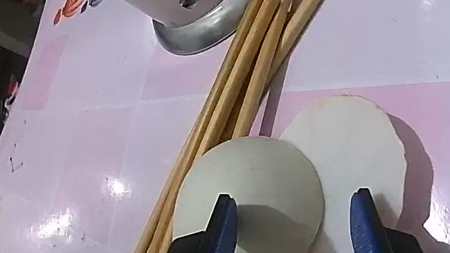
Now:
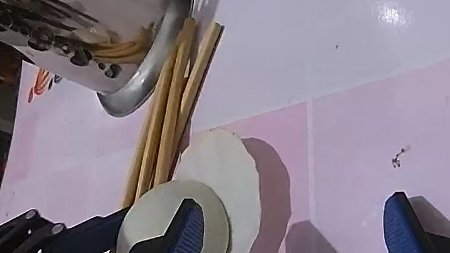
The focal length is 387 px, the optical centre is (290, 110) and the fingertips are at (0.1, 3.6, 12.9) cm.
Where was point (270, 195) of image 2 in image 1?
[413, 188]
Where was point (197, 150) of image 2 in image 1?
[315, 114]
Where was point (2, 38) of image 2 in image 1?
out of view
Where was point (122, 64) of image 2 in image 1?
out of view
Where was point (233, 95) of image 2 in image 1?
[347, 54]
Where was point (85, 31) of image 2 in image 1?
out of view
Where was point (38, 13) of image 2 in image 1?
out of view
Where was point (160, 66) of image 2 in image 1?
[245, 4]
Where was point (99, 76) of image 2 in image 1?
[169, 4]
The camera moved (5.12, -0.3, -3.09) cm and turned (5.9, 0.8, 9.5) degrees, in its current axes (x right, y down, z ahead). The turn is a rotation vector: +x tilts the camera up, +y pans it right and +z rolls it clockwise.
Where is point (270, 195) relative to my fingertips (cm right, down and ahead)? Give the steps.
Same point in image 1: (413, 188)
Lens distortion: small
Corrected for the turn = (413, 188) rotated by (-5.9, -0.8, -9.5) degrees = (425, 208)
Parallax in x = 425 − 270 = 155 px
Pixels from centre = 425 − 290 = 135 px
Depth = (focal length × move right − pixels from centre × move ahead) / parallax = (387 × 5.12 − 135 × (-3.09)) / 155 = (1981.44 − (-417.15)) / 155 = 2398.59 / 155 = 15.5 cm
Right of the camera = (x − centre x) × depth / focal length = (270 − 290) × 15.5 / 387 = -0.8 cm
Down from the camera = (y − centre y) × depth / focal length = (195 − 110) × 15.5 / 387 = 3.4 cm
From the fingertips = (right, down, depth) − fingertips = (-0.8, 3.4, 15.5) − (0.1, 3.6, 12.9) = (-0.9, -0.2, 2.6) cm
Between the fingers? no
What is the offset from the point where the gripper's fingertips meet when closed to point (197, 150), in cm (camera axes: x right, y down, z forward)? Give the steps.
Same point in image 1: (315, 114)
Lens distortion: small
Corrected for the turn = (315, 114) rotated by (-5.9, -0.8, -9.5) degrees = (313, 150)
Parallax in x = 313 − 197 = 116 px
Pixels from centre = 313 − 290 = 23 px
Depth = (focal length × move right − pixels from centre × move ahead) / parallax = (387 × 5.12 − 23 × (-3.09)) / 116 = (1981.44 − (-71.07)) / 116 = 2052.51 / 116 = 17.7 cm
Right of the camera ≈ -4.4 cm
Down from the camera ≈ 1.9 cm
From the fingertips = (right, down, depth) − fingertips = (-4.4, 1.9, 17.7) − (0.1, 3.6, 12.9) = (-4.5, -1.7, 4.8) cm
Between the fingers? no
